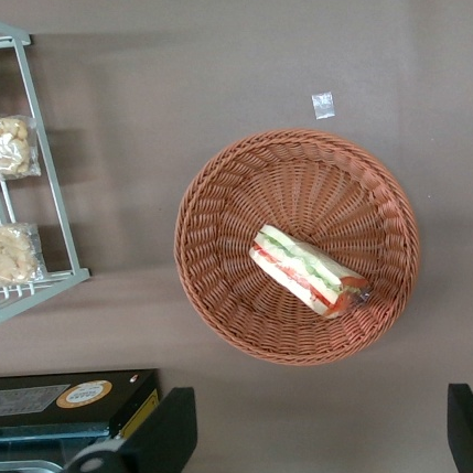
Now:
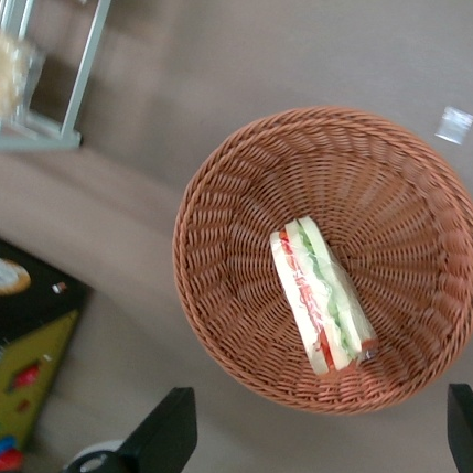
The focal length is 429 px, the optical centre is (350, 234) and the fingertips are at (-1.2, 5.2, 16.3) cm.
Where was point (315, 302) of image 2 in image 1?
[297, 273]
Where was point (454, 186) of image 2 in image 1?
[341, 144]
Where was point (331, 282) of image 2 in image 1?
[301, 254]
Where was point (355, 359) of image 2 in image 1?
[342, 292]
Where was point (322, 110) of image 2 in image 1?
[227, 149]
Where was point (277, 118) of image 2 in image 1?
[203, 172]
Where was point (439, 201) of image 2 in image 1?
[341, 160]
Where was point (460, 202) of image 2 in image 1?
[351, 151]
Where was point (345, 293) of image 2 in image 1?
[314, 256]
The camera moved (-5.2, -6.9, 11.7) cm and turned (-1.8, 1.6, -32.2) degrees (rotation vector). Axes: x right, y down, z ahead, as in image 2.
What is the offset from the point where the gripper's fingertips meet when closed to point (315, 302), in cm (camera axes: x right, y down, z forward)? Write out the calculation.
In image 1: (297, 273)
Lens distortion: small
Without the rotation = (297, 273) rotated by (1.8, -1.6, 32.2) degrees = (276, 223)
Disparity in y = 223 - 302 = -79 px
Pixels from centre = 223 - 234 = -11 px
Depth = (focal length * move down - pixels from centre * move ahead) / disparity = (429 * (-6.9) - (-11) * 11.7) / (-79) = (-2960.1 - (-128.7)) / (-79) = -2831.4 / (-79) = 35.8 cm
Right of the camera = (x - centre x) * depth / focal length = (315 - 350) * 35.8 / 429 = -2.9 cm
Down from the camera = (y - centre y) * depth / focal length = (302 - 234) * 35.8 / 429 = 5.7 cm
Offset = (right, down, depth) - fingertips = (-2.9, 5.7, 35.8) - (-1.2, 5.2, 16.3) = (-1.7, 0.5, 19.5) cm
Between the fingers? no
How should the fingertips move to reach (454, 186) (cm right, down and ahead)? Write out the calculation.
In image 1: (341, 144)
Lens distortion: small
Without the rotation = (341, 144) rotated by (1.8, -1.6, 32.2) degrees = (383, 136)
Disparity in x = 383 - 454 = -71 px
Pixels from centre = 383 - 350 = 33 px
Depth = (focal length * move right - pixels from centre * move ahead) / disparity = (429 * (-5.2) - 33 * 11.7) / (-71) = (-2230.8 - 386.1) / (-71) = -2616.9 / (-71) = 36.9 cm
Right of the camera = (x - centre x) * depth / focal length = (454 - 350) * 36.9 / 429 = 8.9 cm
Down from the camera = (y - centre y) * depth / focal length = (186 - 234) * 36.9 / 429 = -4.1 cm
Offset = (right, down, depth) - fingertips = (8.9, -4.1, 36.9) - (-1.2, 5.2, 16.3) = (10.1, -9.3, 20.6) cm
Between the fingers? no
